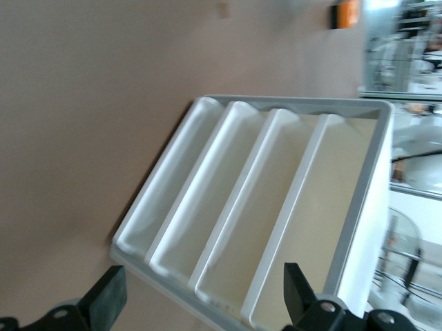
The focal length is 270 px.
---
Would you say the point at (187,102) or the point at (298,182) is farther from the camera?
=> the point at (187,102)
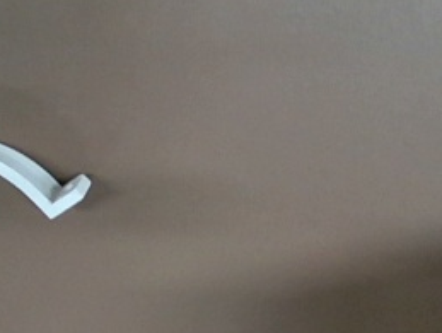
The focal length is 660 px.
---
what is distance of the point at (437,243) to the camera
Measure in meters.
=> approx. 0.423 m
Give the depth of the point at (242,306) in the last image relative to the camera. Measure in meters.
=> approx. 0.429 m
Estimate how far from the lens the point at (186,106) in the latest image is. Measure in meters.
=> approx. 0.387 m
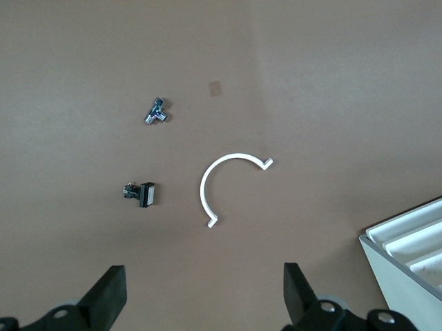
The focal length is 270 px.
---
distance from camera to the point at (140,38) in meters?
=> approx. 0.553 m
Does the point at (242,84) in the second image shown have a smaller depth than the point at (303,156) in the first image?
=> nope
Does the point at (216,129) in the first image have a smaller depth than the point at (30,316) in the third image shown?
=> yep
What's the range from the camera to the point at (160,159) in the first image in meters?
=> approx. 0.398 m
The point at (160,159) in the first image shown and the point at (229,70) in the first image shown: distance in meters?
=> approx. 0.231 m
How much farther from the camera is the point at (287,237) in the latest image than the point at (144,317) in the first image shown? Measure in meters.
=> 0.156 m
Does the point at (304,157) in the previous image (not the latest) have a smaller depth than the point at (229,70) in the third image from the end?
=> yep
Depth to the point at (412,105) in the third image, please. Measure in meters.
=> approx. 0.565 m
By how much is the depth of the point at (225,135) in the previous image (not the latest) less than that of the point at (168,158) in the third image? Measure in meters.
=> 0.190 m
